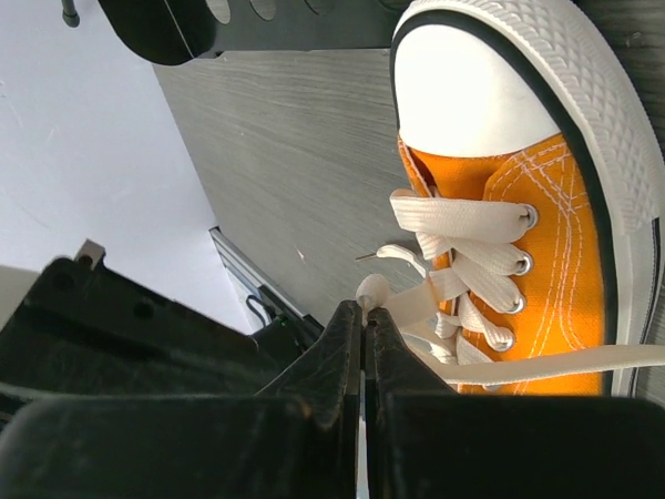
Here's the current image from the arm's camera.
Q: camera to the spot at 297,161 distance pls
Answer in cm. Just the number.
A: 37.4
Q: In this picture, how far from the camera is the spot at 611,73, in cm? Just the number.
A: 12.1
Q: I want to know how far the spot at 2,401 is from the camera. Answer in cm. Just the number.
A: 18.7
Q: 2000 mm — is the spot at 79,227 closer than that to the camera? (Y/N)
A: Y
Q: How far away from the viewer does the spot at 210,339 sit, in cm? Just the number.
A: 19.3
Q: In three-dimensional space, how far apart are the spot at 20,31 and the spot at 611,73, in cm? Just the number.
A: 71.6
